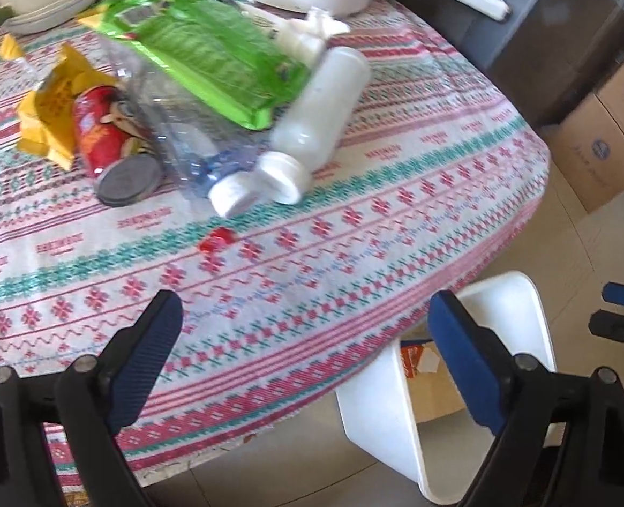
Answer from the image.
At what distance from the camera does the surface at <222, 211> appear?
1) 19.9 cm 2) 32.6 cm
1)
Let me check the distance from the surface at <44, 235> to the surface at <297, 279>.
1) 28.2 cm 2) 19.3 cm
2)
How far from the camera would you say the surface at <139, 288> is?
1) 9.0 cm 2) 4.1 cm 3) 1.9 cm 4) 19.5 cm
4)
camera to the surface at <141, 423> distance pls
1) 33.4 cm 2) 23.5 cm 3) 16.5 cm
3)
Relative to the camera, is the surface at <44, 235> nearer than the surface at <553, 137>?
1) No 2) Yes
2)
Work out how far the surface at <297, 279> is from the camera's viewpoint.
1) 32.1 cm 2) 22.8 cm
2)
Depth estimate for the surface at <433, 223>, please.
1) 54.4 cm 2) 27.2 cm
2)
